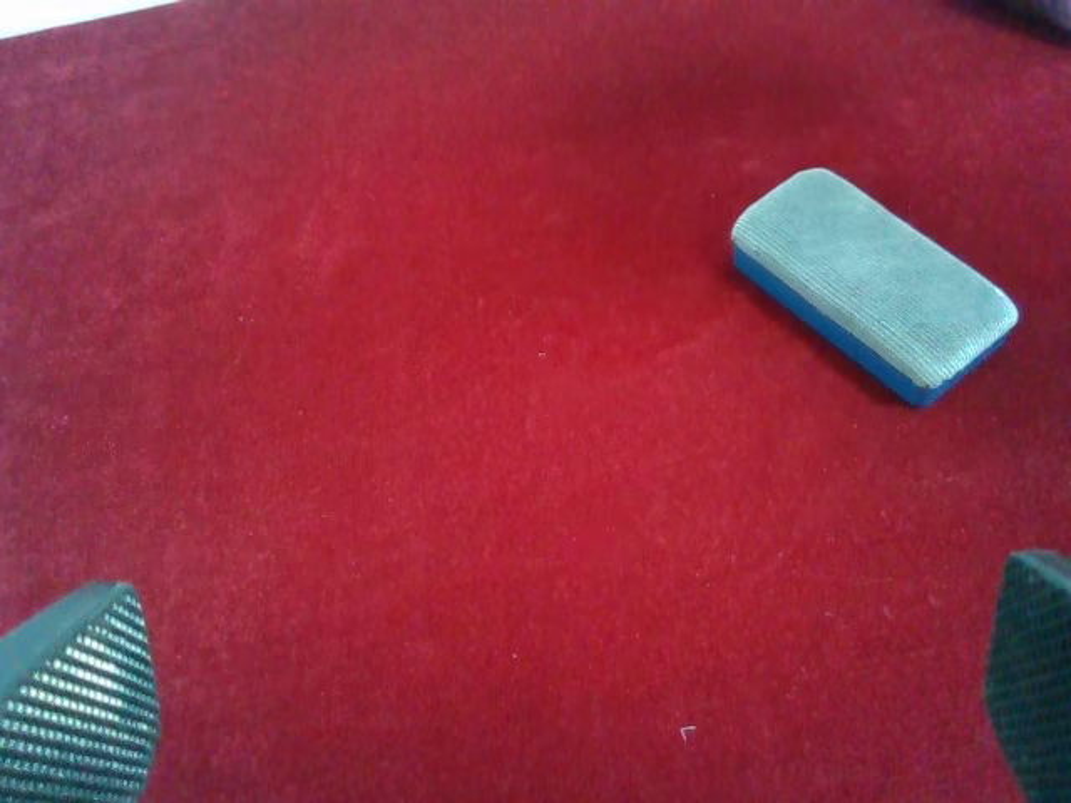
How much is the width of the sponge at <916, 317>? Reply in plain English.
Answer: roughly 5.6 centimeters
Roughly how long would you say the sponge at <916, 317> is? Reply in plain English.
Answer: I'd say 11.1 centimeters.
distance from camera to the sponge at <916, 317>? Reply in plain English.
Answer: Looks like 39.7 centimeters.
